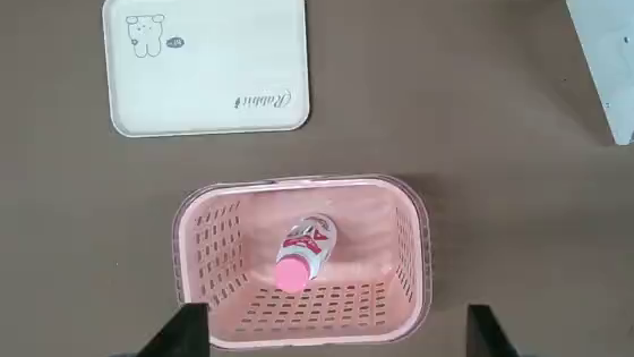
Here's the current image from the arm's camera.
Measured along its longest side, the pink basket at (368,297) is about 11.7in.
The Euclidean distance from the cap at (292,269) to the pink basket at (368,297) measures 7.1in.
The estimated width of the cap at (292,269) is 1.5in.
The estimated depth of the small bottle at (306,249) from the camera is 19.9in.
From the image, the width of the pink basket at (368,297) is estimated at 7.8in.
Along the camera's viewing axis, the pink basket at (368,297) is 24.4in out.
